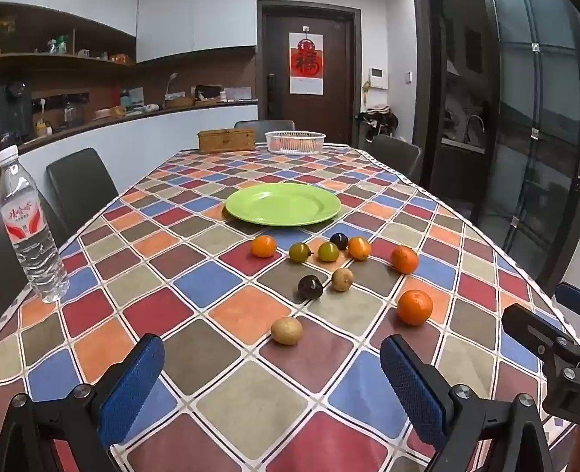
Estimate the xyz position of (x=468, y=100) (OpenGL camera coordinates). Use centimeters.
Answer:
(202.3, 156.9, -216.8)

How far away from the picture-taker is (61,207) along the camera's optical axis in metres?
0.751

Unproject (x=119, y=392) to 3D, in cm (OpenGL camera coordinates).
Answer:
(-5.3, -4.8, -5.8)

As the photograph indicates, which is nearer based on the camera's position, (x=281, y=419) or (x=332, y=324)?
(x=281, y=419)

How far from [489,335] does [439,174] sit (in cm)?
216.2

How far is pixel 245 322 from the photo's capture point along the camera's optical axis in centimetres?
25.1

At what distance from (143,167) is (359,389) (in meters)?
1.996

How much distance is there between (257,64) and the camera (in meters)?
1.987

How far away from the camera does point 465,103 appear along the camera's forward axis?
2.183m

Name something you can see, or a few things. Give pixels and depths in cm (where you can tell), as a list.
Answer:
- wooden box (226, 140): 107.4 cm
- water bottle (30, 227)
- empty green plate (283, 204): 52.3 cm
- tan fruit (287, 331): 22.0 cm
- white basket (295, 142): 102.7 cm
- dark plum (310, 287): 27.8 cm

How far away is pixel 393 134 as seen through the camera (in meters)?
2.176

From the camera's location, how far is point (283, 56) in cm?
212.8

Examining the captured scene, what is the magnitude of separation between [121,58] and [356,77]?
2.106m

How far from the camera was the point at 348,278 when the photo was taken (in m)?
0.291

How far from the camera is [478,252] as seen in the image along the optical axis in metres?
0.396

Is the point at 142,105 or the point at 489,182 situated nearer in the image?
the point at 489,182

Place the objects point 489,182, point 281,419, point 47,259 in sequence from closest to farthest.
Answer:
point 281,419, point 47,259, point 489,182

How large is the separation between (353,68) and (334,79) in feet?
0.767
